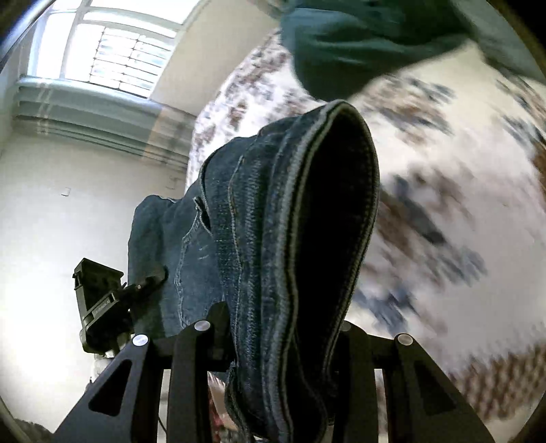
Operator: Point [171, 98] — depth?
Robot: 147 centimetres.
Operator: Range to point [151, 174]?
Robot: 213 centimetres.
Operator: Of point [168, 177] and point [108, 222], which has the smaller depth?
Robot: Point [108, 222].
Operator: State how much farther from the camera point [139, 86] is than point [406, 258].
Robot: 119 centimetres.
